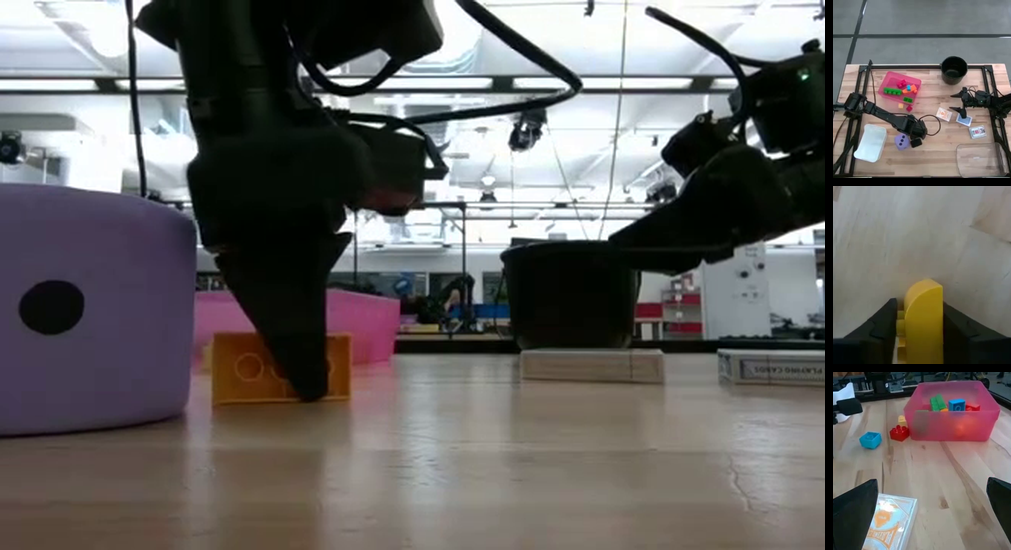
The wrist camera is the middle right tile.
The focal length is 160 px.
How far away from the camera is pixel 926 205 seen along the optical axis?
0.326 feet

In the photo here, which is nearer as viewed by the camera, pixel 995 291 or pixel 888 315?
pixel 888 315

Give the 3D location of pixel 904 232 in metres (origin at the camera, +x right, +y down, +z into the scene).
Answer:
(-0.011, -0.026, 0.099)

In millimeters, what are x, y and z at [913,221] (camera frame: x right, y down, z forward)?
(-5, -33, 99)

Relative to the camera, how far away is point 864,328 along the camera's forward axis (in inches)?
2.45

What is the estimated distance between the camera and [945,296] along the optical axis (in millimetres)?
108

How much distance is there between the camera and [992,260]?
0.110 m

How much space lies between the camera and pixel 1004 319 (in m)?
0.117

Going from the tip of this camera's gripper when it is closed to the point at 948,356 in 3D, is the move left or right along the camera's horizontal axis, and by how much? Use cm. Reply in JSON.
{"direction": "right", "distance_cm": 1.8}

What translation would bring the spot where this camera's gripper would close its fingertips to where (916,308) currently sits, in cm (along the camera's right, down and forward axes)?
(0.2, -0.4, -3.4)

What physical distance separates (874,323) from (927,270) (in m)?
0.050

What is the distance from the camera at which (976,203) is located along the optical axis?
0.342ft

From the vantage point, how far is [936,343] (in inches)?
3.13

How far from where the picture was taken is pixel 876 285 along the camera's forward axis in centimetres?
10.0

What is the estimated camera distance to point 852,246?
95 millimetres

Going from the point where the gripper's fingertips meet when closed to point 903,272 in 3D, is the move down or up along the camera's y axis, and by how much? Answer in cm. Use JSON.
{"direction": "up", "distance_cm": 2.1}

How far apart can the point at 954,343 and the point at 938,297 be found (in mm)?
21

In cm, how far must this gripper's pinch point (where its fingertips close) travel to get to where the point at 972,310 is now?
3.9

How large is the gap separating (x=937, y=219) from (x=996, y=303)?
6.8cm

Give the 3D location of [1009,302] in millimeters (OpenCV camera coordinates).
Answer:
(58, 18, 116)

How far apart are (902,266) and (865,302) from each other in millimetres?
33

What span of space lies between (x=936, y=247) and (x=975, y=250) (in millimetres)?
26

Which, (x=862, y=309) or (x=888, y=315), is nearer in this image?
(x=888, y=315)
